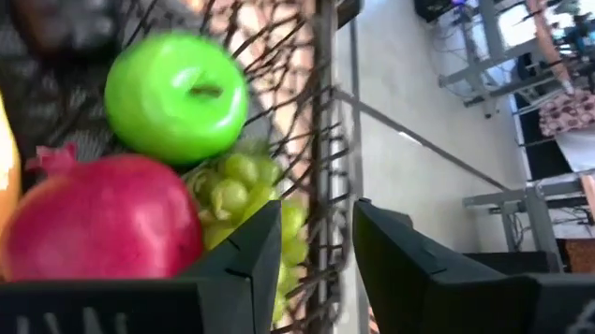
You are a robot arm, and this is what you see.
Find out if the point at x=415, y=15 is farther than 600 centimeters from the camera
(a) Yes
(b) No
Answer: b
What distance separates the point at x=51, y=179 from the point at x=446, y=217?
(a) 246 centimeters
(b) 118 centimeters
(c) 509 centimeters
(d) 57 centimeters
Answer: a
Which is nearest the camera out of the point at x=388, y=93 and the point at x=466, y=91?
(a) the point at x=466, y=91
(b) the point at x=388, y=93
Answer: b
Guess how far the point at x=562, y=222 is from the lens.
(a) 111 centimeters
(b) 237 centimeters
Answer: b
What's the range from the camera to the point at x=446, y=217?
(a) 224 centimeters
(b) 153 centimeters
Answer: a
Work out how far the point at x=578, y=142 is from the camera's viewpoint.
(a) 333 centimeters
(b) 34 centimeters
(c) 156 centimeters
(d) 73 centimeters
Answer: a
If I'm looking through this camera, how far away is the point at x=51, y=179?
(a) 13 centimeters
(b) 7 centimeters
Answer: a
